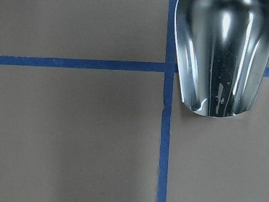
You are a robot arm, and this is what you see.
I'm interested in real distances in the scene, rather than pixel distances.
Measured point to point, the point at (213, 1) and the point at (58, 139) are 0.215 metres apart.
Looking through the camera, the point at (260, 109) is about 0.342 metres away.
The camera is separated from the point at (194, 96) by 0.332 metres.
